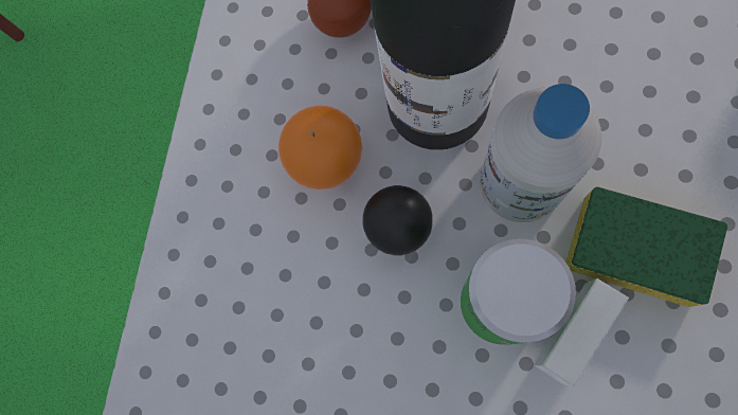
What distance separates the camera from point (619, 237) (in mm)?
505

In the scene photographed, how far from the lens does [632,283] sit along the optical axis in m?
0.501

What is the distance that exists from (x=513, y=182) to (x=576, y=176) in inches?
1.64

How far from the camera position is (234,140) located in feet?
1.925

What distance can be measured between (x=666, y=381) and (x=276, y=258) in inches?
12.75

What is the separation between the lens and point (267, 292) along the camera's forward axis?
554 mm

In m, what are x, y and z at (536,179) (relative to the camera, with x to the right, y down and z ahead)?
(0.108, -0.018, 0.429)

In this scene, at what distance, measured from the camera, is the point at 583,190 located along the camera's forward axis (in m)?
0.550

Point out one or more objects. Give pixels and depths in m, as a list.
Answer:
- bottle (539, 151): 0.414 m
- ball (397, 220): 0.500 m
- block (581, 332): 0.487 m

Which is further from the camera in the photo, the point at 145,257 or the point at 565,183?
the point at 145,257

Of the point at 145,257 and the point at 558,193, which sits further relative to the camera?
the point at 145,257

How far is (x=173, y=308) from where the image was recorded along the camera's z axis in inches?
21.97

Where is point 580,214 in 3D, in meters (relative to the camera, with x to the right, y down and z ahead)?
(0.171, 0.006, 0.537)

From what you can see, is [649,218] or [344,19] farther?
[344,19]

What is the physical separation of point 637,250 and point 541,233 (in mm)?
75

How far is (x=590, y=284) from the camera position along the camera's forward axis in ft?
1.663

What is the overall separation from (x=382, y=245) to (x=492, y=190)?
95mm

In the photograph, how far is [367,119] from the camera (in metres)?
0.580
